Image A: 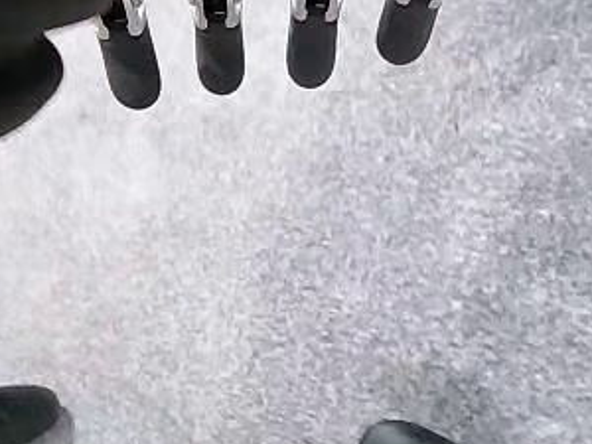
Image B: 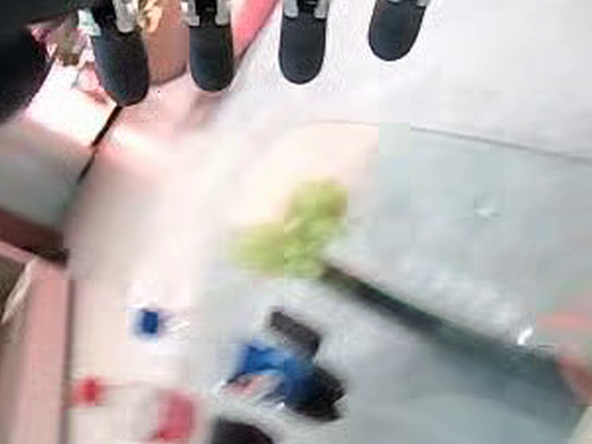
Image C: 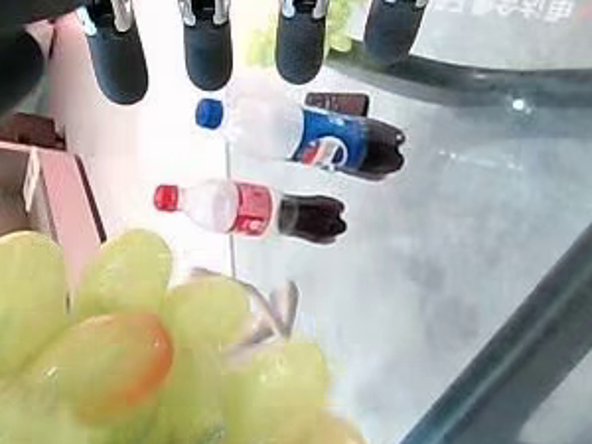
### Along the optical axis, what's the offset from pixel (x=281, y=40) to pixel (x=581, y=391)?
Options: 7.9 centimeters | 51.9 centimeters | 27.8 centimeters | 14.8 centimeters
27.8 centimeters

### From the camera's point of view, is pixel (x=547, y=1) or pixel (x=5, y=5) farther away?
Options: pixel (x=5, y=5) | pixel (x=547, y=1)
pixel (x=547, y=1)

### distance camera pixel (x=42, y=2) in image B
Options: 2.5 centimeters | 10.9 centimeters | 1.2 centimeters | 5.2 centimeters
5.2 centimeters

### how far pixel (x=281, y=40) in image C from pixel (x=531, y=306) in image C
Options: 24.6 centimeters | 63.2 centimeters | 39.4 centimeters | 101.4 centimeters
39.4 centimeters

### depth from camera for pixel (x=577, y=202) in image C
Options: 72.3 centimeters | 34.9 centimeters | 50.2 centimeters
50.2 centimeters

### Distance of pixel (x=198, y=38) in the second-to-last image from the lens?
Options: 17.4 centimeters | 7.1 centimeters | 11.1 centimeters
17.4 centimeters

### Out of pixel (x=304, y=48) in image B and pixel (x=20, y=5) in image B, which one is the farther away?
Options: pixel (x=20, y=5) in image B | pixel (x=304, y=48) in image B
pixel (x=304, y=48) in image B

